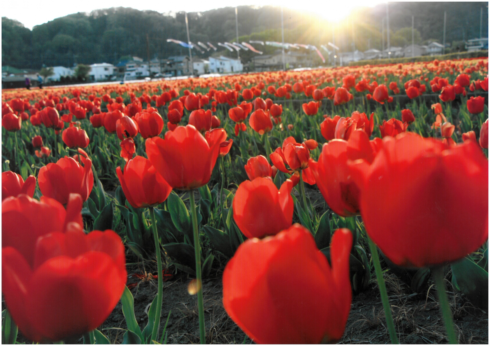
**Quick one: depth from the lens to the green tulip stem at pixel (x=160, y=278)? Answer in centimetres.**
68.9 centimeters.

